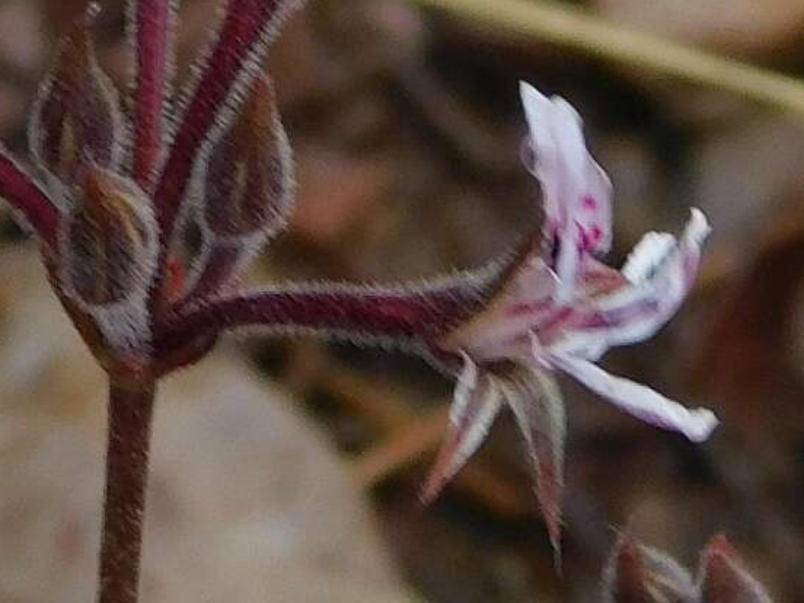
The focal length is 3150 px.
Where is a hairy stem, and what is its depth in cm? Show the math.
Position in the image: (337, 310)
Endpoints: (160, 324), (487, 302)
Span in the image = sqrt((487 - 160)^2 + (324 - 302)^2) = 328 px
Physical span: about 1.5 cm
Distance from the camera = focal length * physical span / span in the image = 3150 * 1.5 / 328 = 14.4 cm
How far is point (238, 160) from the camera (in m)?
0.147
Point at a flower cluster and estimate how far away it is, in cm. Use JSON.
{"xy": [171, 125], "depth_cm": 15.6}
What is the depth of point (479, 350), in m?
0.144
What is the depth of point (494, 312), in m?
0.143
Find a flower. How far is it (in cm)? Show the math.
Position in the image: (567, 312)
Endpoints: (554, 536), (576, 111)
Span in the image = sqrt((576 - 554)^2 + (536 - 111)^2) = 426 px
Physical span: about 1.9 cm
Distance from the camera = focal length * physical span / span in the image = 3150 * 1.9 / 426 = 14.0 cm
